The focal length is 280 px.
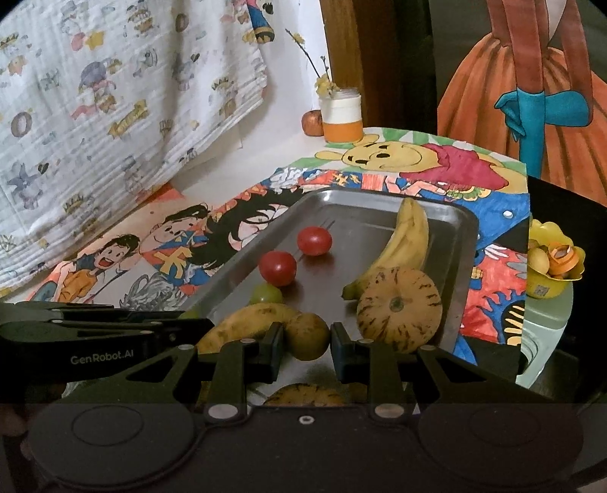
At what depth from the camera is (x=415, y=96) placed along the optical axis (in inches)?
25.07

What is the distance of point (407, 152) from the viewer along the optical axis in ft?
1.46

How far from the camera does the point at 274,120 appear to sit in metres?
0.56

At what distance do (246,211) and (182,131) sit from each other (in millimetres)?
202

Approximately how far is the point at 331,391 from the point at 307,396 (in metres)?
0.01

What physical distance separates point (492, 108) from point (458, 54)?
0.16m

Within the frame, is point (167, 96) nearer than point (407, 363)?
No

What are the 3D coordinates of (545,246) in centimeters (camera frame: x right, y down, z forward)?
(55.6, -3.5, 48.5)

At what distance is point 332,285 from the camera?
23.9 cm

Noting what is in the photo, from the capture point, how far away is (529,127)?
459 mm

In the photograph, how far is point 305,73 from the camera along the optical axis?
1.842 ft

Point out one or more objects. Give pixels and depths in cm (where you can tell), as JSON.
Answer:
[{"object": "brown round fruit", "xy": [307, 336], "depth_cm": 13.0}, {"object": "striped yellow melon", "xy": [398, 309], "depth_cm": 15.1}, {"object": "steel tray", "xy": [379, 205], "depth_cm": 31.3}, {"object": "long yellowish fruit", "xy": [247, 326]}, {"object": "banana", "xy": [406, 243], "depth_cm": 21.1}]

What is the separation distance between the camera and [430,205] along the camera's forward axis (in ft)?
0.92

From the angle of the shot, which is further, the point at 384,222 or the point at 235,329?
the point at 384,222

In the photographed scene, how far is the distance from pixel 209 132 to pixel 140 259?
0.26 metres

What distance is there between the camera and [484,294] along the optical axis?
0.648ft

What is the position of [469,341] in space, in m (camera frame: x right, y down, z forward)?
(0.113, 0.055, 0.169)

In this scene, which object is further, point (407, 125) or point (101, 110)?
point (407, 125)
